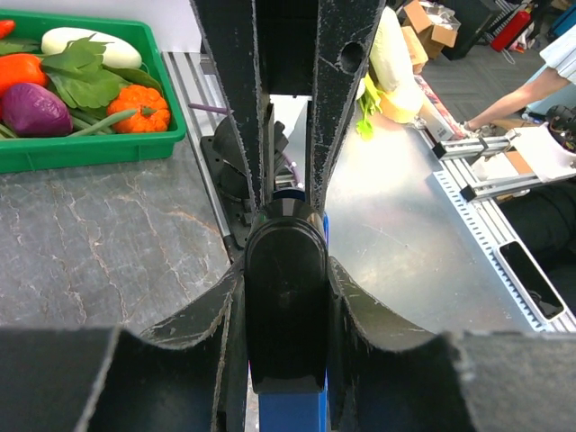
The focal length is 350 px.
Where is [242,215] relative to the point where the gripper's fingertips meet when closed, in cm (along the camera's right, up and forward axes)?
(-7.0, 2.2, 35.4)

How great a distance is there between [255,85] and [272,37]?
0.04 metres

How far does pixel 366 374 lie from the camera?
0.200ft

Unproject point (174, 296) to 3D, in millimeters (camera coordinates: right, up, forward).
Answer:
(-144, -96, 426)

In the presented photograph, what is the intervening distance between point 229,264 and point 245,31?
39.3 centimetres

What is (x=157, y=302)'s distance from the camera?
41.6 cm

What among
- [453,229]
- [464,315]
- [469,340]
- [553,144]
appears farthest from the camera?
[553,144]

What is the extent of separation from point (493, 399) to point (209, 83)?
68.1 centimetres

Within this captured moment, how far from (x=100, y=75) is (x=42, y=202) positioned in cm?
17.8

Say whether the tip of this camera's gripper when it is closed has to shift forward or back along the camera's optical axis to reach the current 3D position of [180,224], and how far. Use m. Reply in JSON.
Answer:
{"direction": "forward", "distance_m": 0.328}

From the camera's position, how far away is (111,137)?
436 millimetres

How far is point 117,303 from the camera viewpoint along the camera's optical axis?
400mm

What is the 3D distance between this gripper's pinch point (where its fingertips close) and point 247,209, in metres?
0.37

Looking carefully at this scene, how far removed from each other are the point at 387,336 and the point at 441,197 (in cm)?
68.6

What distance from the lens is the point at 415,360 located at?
0.142ft

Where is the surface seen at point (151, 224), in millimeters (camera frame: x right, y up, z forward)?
(-186, -10, 463)

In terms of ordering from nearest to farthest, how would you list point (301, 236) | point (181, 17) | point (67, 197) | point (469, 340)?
point (469, 340)
point (301, 236)
point (67, 197)
point (181, 17)

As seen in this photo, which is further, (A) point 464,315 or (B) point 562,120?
(B) point 562,120

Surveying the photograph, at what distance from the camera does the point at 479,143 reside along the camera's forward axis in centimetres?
79.4

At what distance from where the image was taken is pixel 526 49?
3.67 m

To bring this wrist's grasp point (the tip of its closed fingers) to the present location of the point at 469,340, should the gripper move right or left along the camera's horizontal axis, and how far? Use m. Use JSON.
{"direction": "right", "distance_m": 0.019}

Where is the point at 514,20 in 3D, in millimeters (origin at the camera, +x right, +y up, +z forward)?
(1992, 1773, 3144)

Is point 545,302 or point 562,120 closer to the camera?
point 545,302

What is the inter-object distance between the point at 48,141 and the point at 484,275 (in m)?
0.69

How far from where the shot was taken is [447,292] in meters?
0.57

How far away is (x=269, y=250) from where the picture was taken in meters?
0.11

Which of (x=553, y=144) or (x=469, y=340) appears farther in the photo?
(x=553, y=144)
